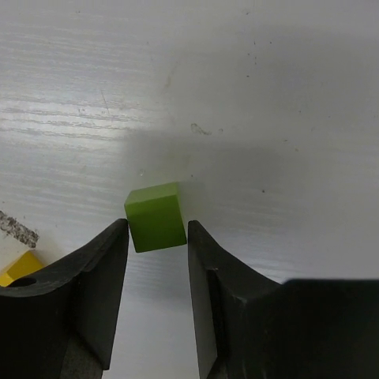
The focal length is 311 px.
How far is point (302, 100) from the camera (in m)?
0.151
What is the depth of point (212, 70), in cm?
14.9
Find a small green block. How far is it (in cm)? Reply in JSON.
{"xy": [155, 217], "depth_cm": 14.2}
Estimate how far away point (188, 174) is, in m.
0.161
